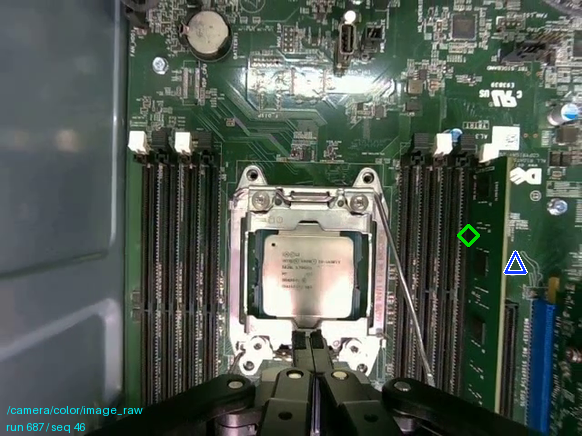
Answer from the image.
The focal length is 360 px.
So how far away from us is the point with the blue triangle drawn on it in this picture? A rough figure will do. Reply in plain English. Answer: The estimated depth of the point with the blue triangle drawn on it from the camera is 7 inches.
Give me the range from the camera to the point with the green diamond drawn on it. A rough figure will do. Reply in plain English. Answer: In this image, the depth of the point with the green diamond drawn on it is roughly 7 inches.
